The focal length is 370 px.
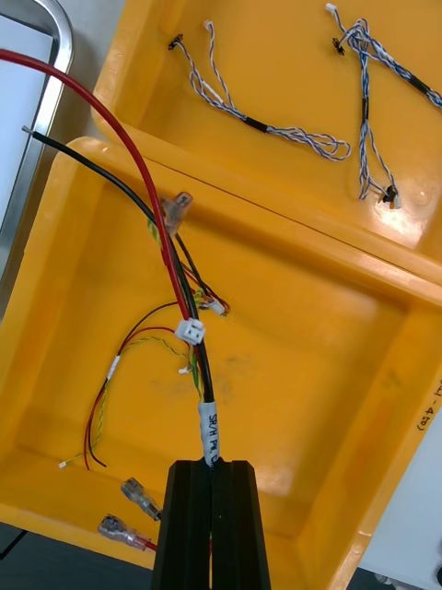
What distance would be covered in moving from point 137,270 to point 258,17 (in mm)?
233

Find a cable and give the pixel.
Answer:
(207, 424)

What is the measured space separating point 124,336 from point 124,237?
89 mm

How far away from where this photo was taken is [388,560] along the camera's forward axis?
0.39 meters

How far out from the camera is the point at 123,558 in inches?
11.69

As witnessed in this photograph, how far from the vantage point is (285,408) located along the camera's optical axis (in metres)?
0.35

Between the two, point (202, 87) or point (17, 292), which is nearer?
point (17, 292)

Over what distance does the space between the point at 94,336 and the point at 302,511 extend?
0.905ft

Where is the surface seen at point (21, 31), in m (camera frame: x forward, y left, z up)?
(0.288, 0.153, 0.210)

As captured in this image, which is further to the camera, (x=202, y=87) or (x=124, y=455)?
(x=124, y=455)

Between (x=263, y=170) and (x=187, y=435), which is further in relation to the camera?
(x=187, y=435)

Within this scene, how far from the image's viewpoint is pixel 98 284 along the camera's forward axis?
32.6cm

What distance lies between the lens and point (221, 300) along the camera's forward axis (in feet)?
1.09

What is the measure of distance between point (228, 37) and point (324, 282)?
0.731ft

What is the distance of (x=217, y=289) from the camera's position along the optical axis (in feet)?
1.08

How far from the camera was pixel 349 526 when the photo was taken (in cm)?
31.2

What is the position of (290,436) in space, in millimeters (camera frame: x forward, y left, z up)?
(357, -76, -140)

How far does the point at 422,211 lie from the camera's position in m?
0.33
